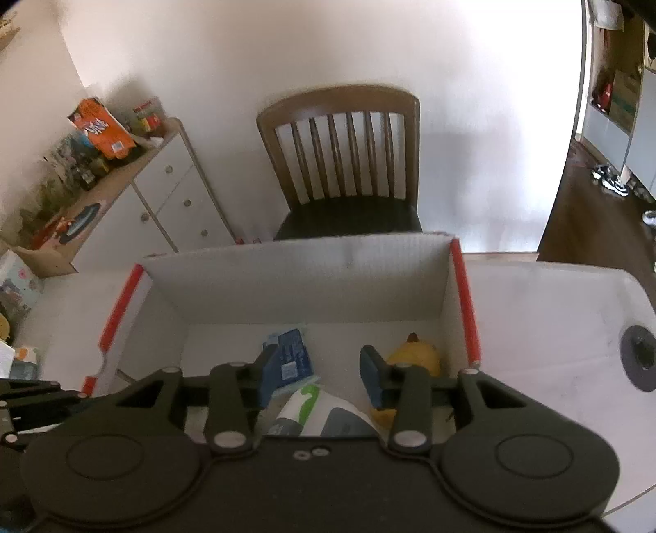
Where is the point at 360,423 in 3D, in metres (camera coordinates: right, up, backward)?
(0.027, -0.097, -0.191)

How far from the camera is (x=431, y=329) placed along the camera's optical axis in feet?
0.89

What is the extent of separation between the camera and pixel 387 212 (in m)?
0.89

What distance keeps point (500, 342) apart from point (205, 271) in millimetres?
278

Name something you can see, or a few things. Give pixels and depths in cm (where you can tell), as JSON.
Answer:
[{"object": "box", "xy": [308, 283], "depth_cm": 25.3}, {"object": "tube", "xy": [316, 410], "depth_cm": 19.1}, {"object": "dark round fitting", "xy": [638, 359]}, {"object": "blue pack", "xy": [289, 357], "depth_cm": 26.8}, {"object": "yellow toy", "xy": [418, 355], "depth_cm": 21.8}]

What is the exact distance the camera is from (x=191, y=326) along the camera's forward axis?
0.33 meters

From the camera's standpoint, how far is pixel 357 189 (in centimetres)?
94.6

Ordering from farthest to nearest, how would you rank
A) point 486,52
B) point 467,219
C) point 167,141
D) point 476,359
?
point 467,219
point 167,141
point 486,52
point 476,359

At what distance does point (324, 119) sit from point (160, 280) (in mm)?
729

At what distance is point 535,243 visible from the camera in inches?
41.79

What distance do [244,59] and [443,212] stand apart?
84.0 cm

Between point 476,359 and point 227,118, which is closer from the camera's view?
point 476,359

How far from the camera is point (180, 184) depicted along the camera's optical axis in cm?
87.2

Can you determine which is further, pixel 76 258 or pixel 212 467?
pixel 76 258

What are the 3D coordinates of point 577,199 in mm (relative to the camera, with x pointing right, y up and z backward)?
(1652, 519, -1394)

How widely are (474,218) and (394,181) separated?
383 mm

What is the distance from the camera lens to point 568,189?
4.806 feet

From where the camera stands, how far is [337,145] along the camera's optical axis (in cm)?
85.9
